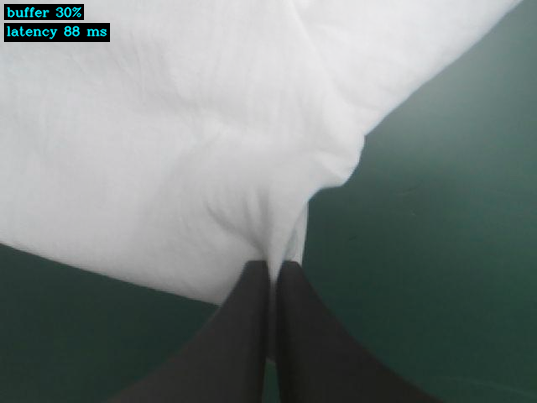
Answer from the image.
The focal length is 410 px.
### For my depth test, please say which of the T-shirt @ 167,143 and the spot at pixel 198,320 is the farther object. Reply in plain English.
My answer is the spot at pixel 198,320.

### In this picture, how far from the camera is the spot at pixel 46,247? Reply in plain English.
0.172 m, roughly.

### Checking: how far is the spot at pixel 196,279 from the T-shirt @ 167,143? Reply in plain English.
roughly 0.054 m

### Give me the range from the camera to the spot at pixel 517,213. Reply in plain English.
Roughly 0.154 m.

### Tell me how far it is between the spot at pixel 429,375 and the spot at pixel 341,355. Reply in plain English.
About 0.128 m, straight-line.

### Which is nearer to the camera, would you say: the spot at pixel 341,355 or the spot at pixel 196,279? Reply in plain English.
Looks like the spot at pixel 341,355.

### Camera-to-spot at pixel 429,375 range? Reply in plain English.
It's 0.177 m away.

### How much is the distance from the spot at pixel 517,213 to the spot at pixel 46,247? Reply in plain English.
roughly 0.184 m

